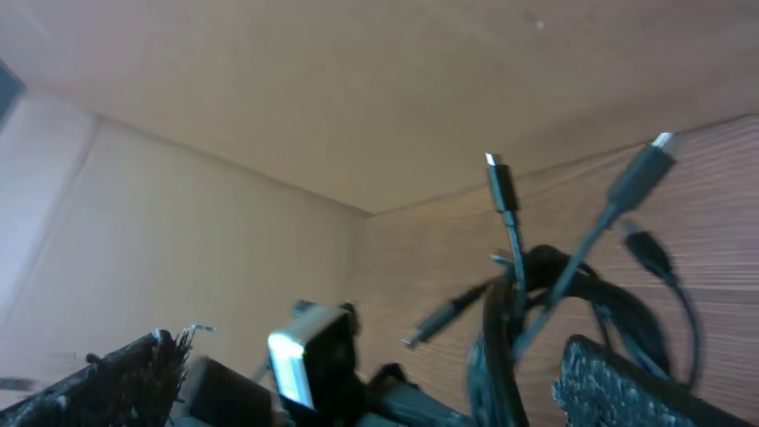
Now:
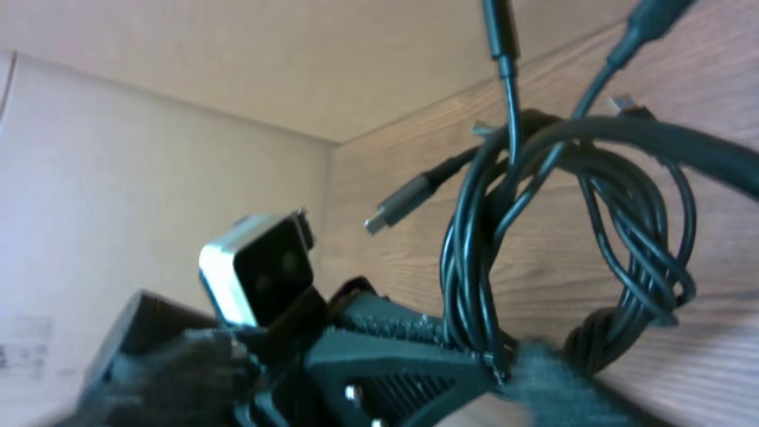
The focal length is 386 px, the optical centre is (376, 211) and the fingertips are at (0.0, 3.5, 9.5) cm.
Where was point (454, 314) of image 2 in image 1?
[479, 421]
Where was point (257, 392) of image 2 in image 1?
out of view
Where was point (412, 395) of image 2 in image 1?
out of view
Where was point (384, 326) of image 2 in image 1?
[420, 418]
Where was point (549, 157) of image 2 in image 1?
[558, 289]
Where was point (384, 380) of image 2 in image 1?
out of view
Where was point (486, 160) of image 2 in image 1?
[501, 292]
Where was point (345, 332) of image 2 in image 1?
[386, 421]
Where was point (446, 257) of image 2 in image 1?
[470, 369]
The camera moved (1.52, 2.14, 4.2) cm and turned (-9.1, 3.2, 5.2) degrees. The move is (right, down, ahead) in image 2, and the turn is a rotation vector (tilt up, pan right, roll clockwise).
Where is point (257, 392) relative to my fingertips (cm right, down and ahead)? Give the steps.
Match in image 1: out of view, so can't triangulate
Depth ~ 17.0 cm
Right of the camera = (x - centre x) * depth / focal length = (257 - 376) * 17.0 / 386 = -5.2 cm
Down from the camera = (y - centre y) * depth / focal length = (392 - 211) * 17.0 / 386 = 8.0 cm
From the fingertips = (right, down, depth) - fingertips = (-5.2, 8.0, 17.0) - (0.0, 3.5, 9.5) = (-5.2, 4.5, 7.5) cm
Is that point where the fingertips would close? no
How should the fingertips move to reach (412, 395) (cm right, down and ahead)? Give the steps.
Match in image 1: out of view, so can't triangulate
Depth ~ 16.6 cm
Right of the camera = (x - centre x) * depth / focal length = (412 - 376) * 16.6 / 386 = 1.5 cm
Down from the camera = (y - centre y) * depth / focal length = (395 - 211) * 16.6 / 386 = 7.9 cm
From the fingertips = (right, down, depth) - fingertips = (1.5, 7.9, 16.6) - (0.0, 3.5, 9.5) = (1.5, 4.4, 7.1) cm
Is that point where the fingertips would close? no
